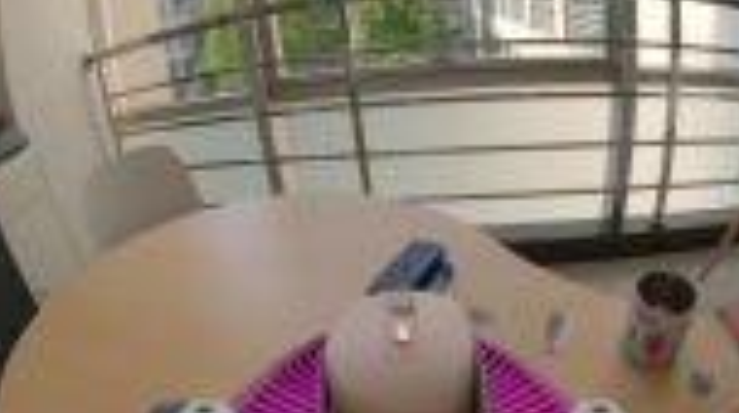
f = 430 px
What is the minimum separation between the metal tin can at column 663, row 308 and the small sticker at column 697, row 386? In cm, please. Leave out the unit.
1.9
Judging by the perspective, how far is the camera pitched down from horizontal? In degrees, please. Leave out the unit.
27
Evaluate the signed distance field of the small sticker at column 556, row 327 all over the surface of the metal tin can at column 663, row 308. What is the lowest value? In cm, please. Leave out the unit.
6.3
